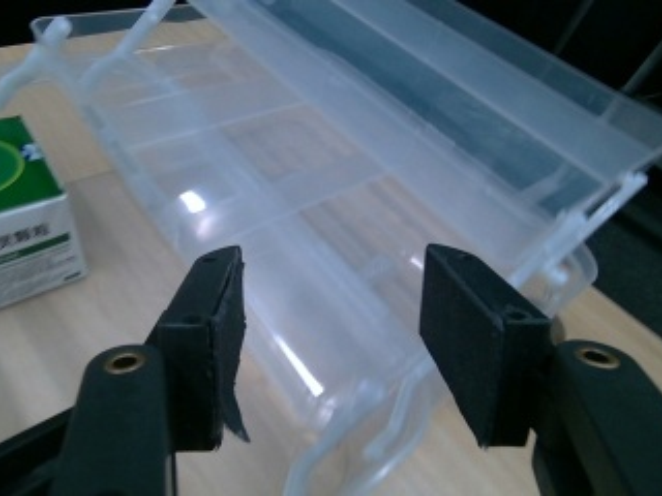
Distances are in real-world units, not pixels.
Prompt: Can you measure pixel 116,329 to pixel 73,321? Answer in a sentence.
Response: The direct distance between pixel 116,329 and pixel 73,321 works out to 0.028m.

Prompt: How far apart, point to point, are pixel 79,373 and pixel 222,267? Answer in a sentence.
Response: The distance from pixel 79,373 to pixel 222,267 is 0.227m.

Prompt: Range to pixel 222,267? Answer in a sentence.
Response: The range from the camera to pixel 222,267 is 0.089m.

Prompt: Which of these two is further from the camera: pixel 79,373, pixel 518,416? Answer in a sentence.
Response: Given pixel 79,373 and pixel 518,416, the farther one from the lens is pixel 79,373.

